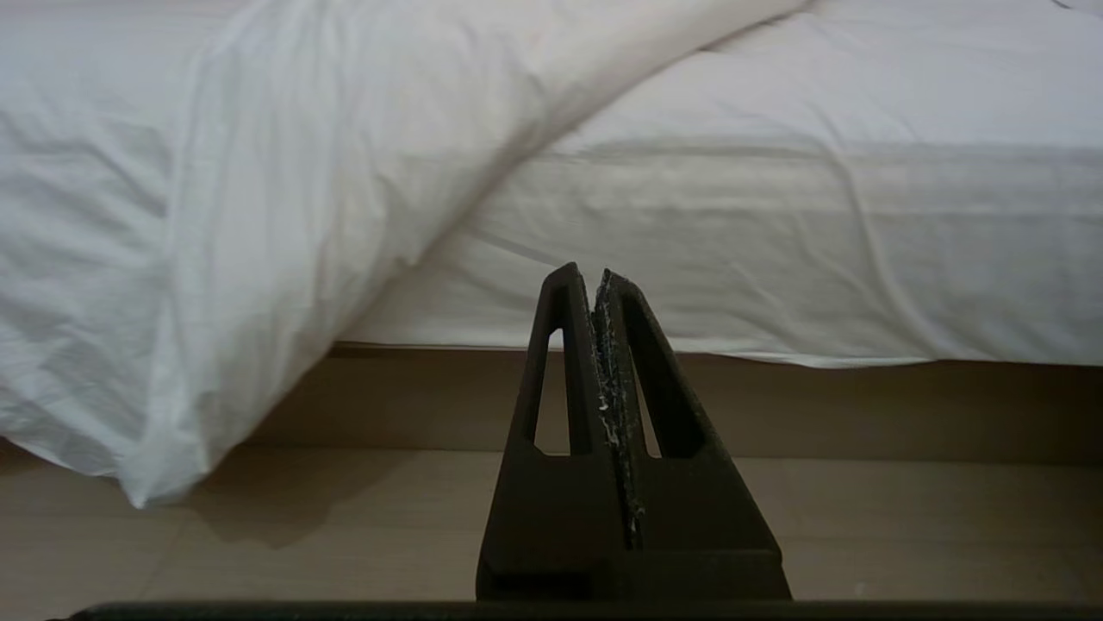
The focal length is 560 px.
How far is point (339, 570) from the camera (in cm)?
72.8
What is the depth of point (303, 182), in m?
0.444
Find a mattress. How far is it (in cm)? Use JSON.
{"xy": [832, 186], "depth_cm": 46.2}
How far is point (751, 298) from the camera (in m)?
0.531
